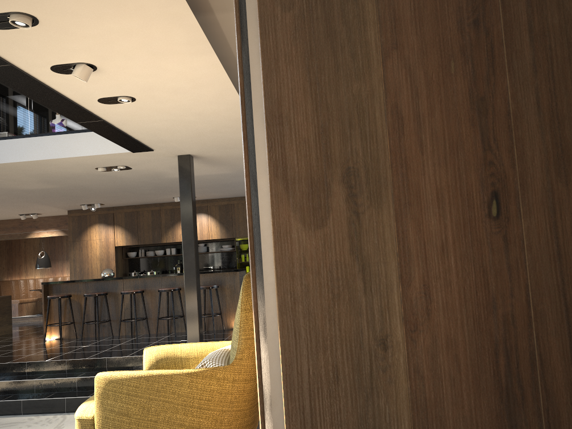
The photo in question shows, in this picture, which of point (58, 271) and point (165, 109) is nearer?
point (165, 109)

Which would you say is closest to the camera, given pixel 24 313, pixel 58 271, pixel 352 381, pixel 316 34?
pixel 352 381

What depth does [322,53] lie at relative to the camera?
1.28 meters

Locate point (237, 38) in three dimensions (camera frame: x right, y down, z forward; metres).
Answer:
(-0.13, -0.46, 1.32)

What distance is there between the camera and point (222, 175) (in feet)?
29.0

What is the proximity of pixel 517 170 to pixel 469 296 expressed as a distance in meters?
0.32

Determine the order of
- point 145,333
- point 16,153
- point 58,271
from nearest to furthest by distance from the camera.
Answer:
point 16,153 < point 145,333 < point 58,271

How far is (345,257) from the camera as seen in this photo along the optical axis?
1232 millimetres

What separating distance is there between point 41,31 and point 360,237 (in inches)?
114

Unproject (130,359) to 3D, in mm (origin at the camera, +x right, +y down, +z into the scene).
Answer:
(-2069, 1933, 6696)

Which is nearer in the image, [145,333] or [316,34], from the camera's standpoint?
[316,34]

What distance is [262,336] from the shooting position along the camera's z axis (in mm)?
1386

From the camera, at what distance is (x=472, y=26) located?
125 centimetres

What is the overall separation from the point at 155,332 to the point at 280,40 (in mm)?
8310

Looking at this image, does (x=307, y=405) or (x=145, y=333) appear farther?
(x=145, y=333)

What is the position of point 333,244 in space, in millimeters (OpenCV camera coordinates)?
(116, 73, 1237)

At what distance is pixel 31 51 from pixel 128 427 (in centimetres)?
263

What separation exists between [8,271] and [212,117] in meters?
11.1

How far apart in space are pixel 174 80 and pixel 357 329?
3482 mm

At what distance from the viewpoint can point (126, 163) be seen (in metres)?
7.36

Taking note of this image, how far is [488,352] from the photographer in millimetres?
1185

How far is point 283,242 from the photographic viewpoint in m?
1.25

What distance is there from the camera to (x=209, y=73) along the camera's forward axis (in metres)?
4.11
